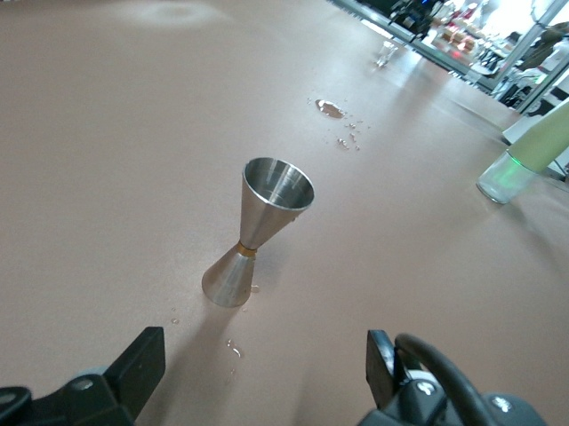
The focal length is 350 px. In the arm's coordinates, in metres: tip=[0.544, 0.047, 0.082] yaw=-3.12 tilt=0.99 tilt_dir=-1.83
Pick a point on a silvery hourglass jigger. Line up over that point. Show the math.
Silvery hourglass jigger: pixel (258, 232)
Going straight down, the gripper lands at: (218, 410)
Gap right in the picture ≈ -0.007 m (measured parallel to the ground, though from here the point appears right of the landing spot)
Gap up in the picture ≈ 0.078 m
Picture right, in the arm's axes = (cos(yaw), sin(yaw)) = (cos(-3.12), sin(-3.12)) = (-1.000, -0.022)
Picture up, in the arm's axes = (-sin(yaw), cos(yaw)) = (0.022, -1.000)
Move = gap right × picture right + gap up × picture up = -0.007 × (-1.000, -0.022) + 0.078 × (0.022, -1.000) = (0.009, -0.078) m
Target = tip + move = (0.544, 0.047) + (0.009, -0.078) = (0.553, -0.031) m
Length of the move = √(0.009² + (-0.078)²) = 0.079 m
Already lined up (within 0.02 m)? 0.079 ≥ 0.02, so no
